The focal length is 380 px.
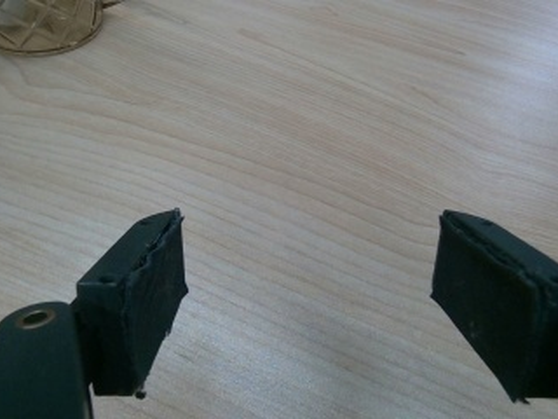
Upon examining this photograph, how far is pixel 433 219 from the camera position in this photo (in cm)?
17.2

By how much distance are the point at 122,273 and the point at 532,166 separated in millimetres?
210

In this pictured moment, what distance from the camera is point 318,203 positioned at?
17.1 centimetres

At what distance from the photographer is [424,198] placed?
0.179m

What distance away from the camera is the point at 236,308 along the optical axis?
14.0cm

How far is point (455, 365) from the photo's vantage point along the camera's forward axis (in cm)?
13.5

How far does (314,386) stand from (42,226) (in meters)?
0.123

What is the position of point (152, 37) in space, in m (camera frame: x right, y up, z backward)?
(-0.078, 0.107, -0.233)

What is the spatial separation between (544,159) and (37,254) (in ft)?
0.809

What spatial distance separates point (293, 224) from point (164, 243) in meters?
0.085

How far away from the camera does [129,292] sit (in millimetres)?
68

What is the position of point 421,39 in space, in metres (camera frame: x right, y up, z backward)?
(0.098, 0.118, -0.261)

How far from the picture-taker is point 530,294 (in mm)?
64

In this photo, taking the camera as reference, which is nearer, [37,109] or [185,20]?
[37,109]

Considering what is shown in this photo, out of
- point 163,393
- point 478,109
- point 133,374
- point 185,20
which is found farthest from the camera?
point 185,20

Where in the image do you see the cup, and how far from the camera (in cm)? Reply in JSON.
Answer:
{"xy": [34, 25], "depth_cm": 20.3}

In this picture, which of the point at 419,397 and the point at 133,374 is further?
the point at 419,397

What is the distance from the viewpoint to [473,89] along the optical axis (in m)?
0.233
